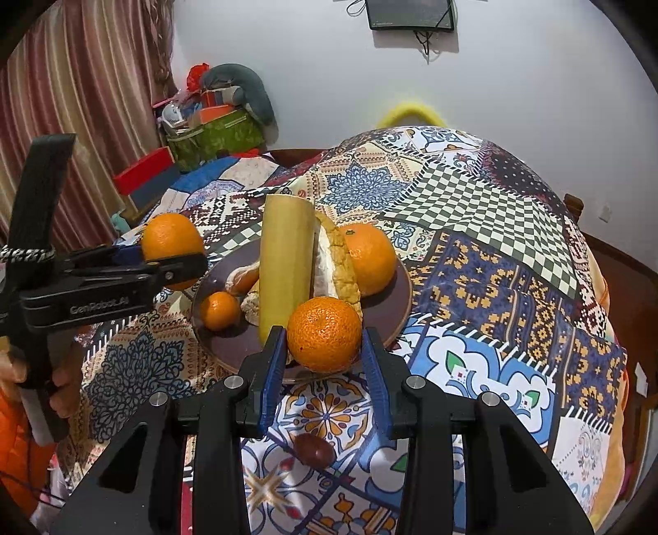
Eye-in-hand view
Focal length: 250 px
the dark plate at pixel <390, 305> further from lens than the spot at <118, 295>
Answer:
yep
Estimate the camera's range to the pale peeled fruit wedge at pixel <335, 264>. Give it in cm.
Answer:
About 16.6 centimeters.
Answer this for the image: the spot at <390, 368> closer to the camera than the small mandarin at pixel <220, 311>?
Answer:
yep
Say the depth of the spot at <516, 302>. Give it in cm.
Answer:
The spot at <516, 302> sits about 17.3 centimeters away.
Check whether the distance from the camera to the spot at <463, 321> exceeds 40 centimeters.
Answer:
nope
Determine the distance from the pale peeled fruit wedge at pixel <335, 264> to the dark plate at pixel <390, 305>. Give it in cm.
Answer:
Close to 6.0 centimeters.
